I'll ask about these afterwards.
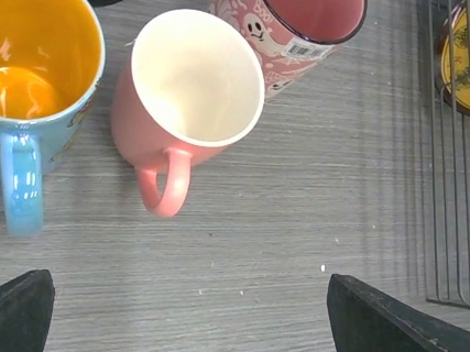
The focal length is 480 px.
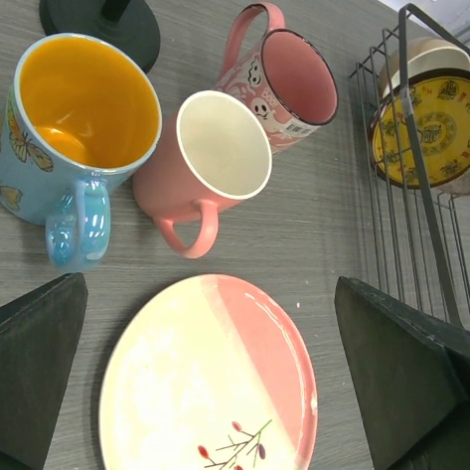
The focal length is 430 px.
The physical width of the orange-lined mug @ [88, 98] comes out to 7.5 cm.
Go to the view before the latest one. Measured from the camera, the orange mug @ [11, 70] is 31.7 cm away.
